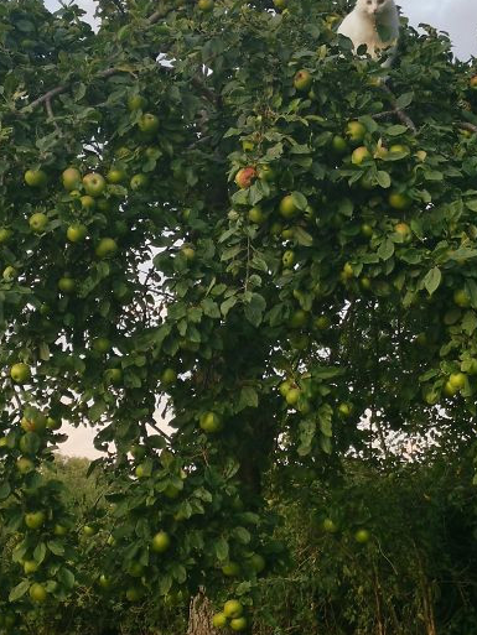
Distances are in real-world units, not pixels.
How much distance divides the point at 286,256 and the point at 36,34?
183cm

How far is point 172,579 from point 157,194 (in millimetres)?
1696

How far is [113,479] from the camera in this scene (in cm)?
396

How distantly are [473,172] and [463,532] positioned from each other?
5017 millimetres

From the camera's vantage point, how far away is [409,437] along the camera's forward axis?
285 inches

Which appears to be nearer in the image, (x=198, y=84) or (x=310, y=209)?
(x=310, y=209)

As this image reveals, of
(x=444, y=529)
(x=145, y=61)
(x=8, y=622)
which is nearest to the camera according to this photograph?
(x=8, y=622)

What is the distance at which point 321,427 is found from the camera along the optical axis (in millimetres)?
3716

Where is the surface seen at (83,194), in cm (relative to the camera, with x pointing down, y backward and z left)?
(-47, -374, 60)

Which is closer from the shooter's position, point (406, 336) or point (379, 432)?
point (406, 336)

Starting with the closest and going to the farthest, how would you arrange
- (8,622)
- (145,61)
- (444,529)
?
(8,622) → (145,61) → (444,529)

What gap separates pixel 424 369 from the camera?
4.77m

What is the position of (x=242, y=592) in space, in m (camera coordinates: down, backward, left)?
(1.02, -3.61, -0.01)

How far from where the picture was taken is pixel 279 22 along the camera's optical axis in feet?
14.8

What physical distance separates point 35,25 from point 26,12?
0.08 m

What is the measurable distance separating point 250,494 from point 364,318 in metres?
1.17

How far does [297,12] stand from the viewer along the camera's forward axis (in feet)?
16.7

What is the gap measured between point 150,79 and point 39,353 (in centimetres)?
131

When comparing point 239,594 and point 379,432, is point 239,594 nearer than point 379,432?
Yes

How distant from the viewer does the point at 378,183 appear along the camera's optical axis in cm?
368

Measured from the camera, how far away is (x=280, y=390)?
3831 millimetres

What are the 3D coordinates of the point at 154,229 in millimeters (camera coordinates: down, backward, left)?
(-373, -4124, 357)

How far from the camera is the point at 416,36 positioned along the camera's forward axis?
5360 mm
